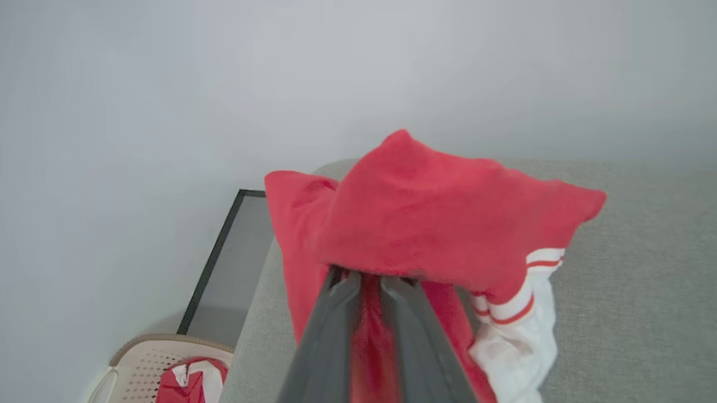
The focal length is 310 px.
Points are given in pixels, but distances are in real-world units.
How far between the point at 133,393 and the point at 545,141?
762 mm

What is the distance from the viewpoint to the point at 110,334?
0.484 meters

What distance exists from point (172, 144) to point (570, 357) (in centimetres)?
59.3

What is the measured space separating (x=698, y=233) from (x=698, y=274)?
0.040 m

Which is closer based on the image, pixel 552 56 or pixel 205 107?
pixel 552 56

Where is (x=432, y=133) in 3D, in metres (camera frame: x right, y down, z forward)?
(0.110, -0.101, 0.450)

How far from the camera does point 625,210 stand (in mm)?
261

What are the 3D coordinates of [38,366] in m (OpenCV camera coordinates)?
(-0.423, 0.219, 0.395)

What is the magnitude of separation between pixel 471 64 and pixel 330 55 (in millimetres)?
177

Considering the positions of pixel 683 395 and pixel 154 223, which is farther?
pixel 154 223

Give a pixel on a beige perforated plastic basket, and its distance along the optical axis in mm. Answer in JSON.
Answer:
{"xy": [143, 364], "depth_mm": 533}

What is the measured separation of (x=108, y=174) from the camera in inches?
16.99

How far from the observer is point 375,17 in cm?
32.3

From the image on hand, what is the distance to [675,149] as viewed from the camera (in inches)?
13.56

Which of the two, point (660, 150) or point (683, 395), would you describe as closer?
point (683, 395)

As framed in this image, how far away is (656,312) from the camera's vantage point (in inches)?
8.47

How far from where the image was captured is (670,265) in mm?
229

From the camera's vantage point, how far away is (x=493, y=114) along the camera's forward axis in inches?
15.20
